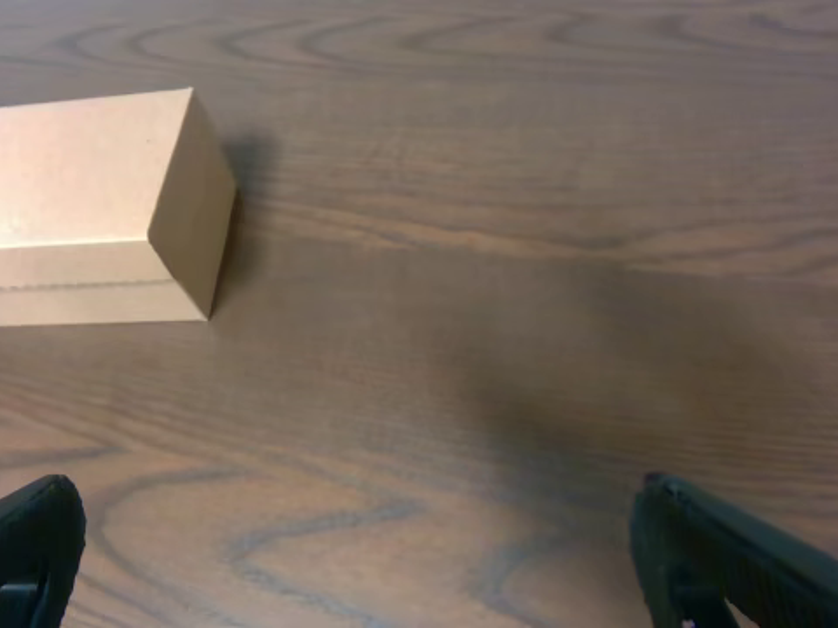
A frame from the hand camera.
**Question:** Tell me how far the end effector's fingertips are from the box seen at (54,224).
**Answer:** Something like 30.9 centimeters.

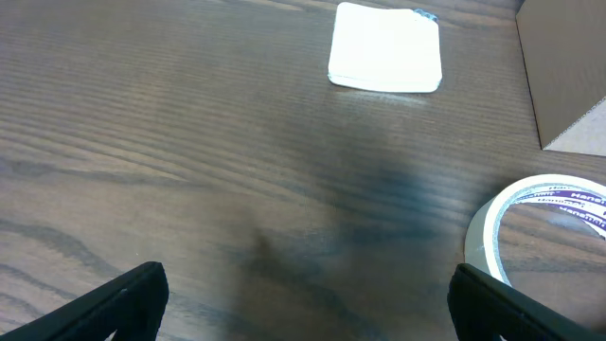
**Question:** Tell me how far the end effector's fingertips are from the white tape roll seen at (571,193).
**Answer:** Something like 16.2 centimeters.

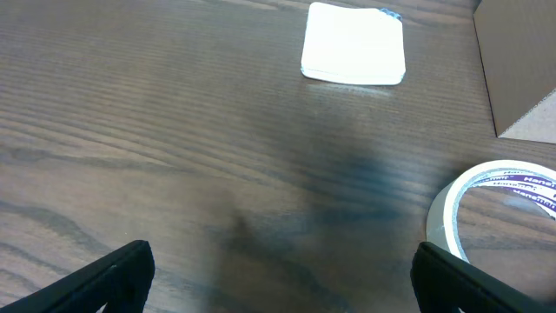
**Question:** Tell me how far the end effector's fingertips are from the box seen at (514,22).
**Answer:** Something like 22.9 centimeters.

